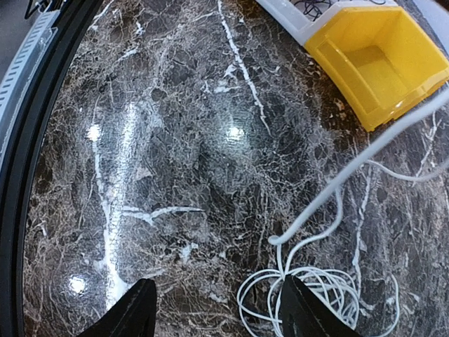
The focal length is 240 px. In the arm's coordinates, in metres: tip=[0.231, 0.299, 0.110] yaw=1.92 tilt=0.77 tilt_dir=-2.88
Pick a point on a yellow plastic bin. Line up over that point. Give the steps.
Yellow plastic bin: pixel (382, 61)
Spot straight below the gripper: (209, 270)
Offset right in the image ≈ 0.252 m
Offset up in the image ≈ 0.255 m
Image right, in the arm's axes = (cos(yaw), sin(yaw)) = (cos(1.92), sin(1.92)) = (-0.342, 0.940)
Image up, in the arm's axes = (-sin(yaw), cos(yaw)) = (-0.940, -0.342)
Move = offset right × image right + offset up × image up = 0.252 × (-0.342, 0.940) + 0.255 × (-0.940, -0.342) = (-0.326, 0.150) m
Goal = tip + move = (0.231, 0.299) + (-0.326, 0.150) = (-0.095, 0.449) m
Distance to move = √((-0.326)² + 0.150²) = 0.359 m
Lined up before the move (within 0.02 m)? 0.359 ≥ 0.02, so no
